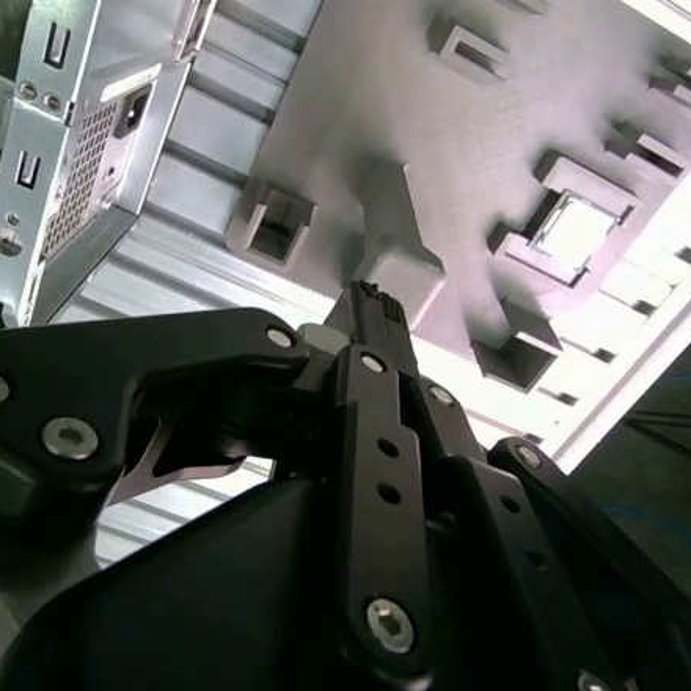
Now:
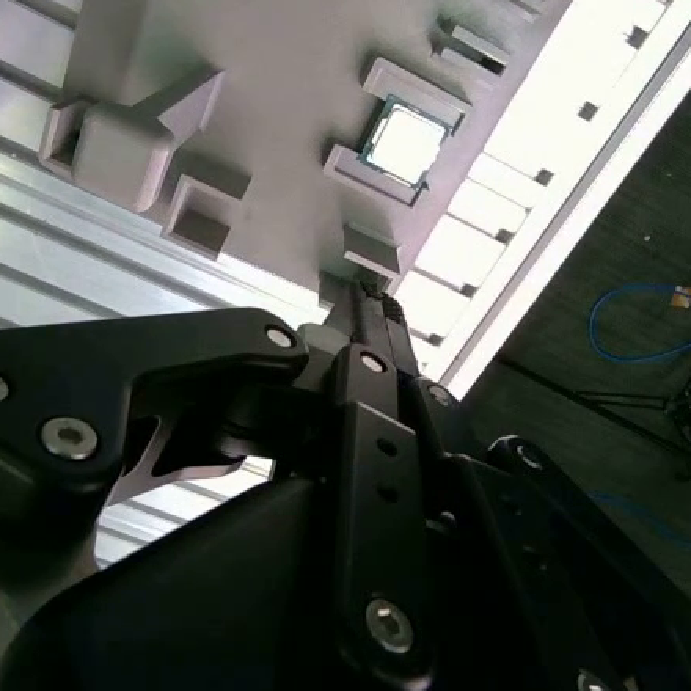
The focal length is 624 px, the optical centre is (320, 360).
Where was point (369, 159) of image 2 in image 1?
[539, 245]
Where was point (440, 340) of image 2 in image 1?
[573, 400]
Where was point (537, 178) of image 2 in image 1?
[685, 257]
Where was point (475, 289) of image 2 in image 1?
[612, 356]
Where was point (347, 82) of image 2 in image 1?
[524, 177]
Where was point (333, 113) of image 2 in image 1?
[508, 204]
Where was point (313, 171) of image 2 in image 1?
[483, 254]
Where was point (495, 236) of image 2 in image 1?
[636, 307]
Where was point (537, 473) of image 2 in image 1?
on the gripper
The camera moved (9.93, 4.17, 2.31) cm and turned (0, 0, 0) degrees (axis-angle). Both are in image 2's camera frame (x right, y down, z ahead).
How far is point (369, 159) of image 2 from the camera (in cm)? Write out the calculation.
Match in image 1: (539, 245)
Lens distortion: small
Corrected for the turn = (539, 245) rotated by (0, 0, 0) degrees = (539, 245)
Disparity in x = 539 − 369 = 170 px
Pixels from centre = 539 − 320 = 219 px
Depth = (focal length × move right − pixels from centre × move ahead) / disparity = (624 × 9.93 − 219 × 2.31) / 170 = (6196.32 − 505.89) / 170 = 5690.43 / 170 = 33.5 cm
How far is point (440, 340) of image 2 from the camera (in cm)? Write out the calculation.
Match in image 1: (573, 400)
Lens distortion: small
Corrected for the turn = (573, 400) rotated by (0, 0, 0) degrees = (573, 400)
Disparity in x = 573 − 440 = 133 px
Pixels from centre = 573 − 320 = 253 px
Depth = (focal length × move right − pixels from centre × move ahead) / disparity = (624 × 9.93 − 253 × 2.31) / 133 = (6196.32 − 584.43) / 133 = 5611.89 / 133 = 42.2 cm
